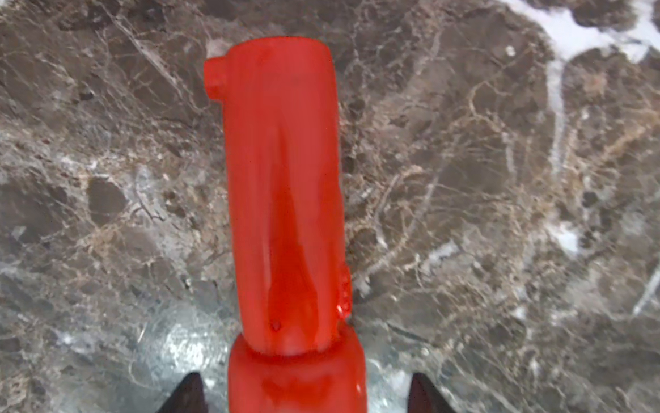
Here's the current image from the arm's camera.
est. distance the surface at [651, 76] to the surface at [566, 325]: 9.0 centimetres.
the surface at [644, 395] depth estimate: 16.1 centimetres.
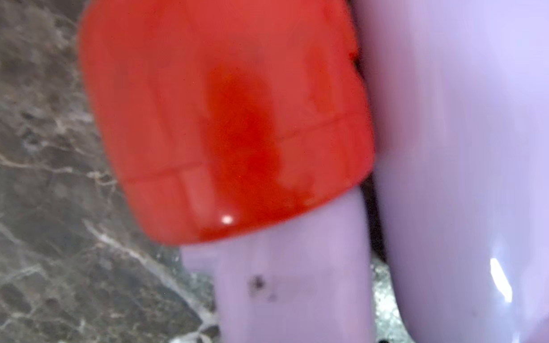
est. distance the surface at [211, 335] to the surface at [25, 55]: 8.9 centimetres.
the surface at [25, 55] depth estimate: 8.3 centimetres.
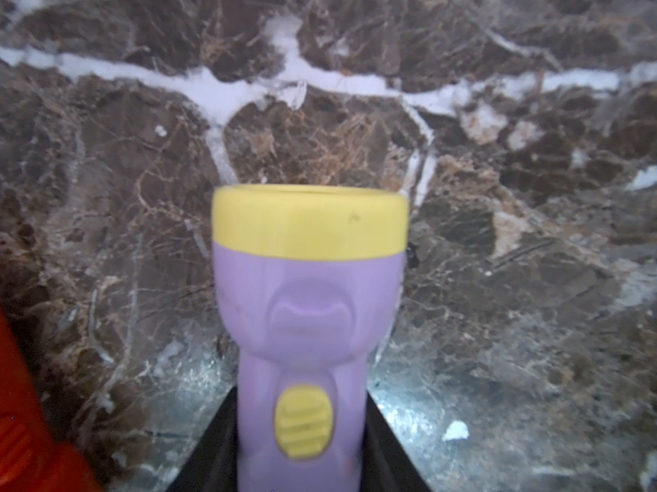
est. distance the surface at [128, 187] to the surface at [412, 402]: 12.4 centimetres.
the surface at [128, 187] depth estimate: 8.3 centimetres.
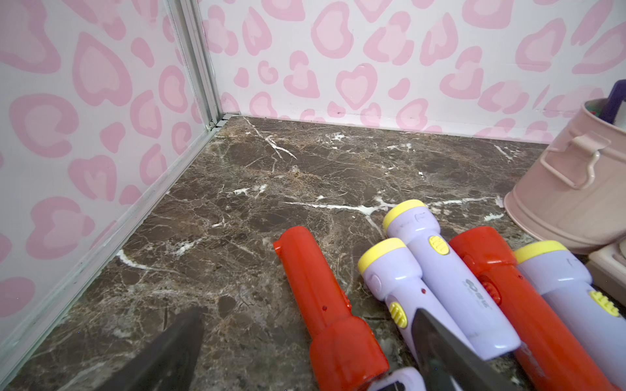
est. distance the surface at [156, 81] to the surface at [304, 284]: 37.3 centimetres.
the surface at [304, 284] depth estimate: 16.9 centimetres.
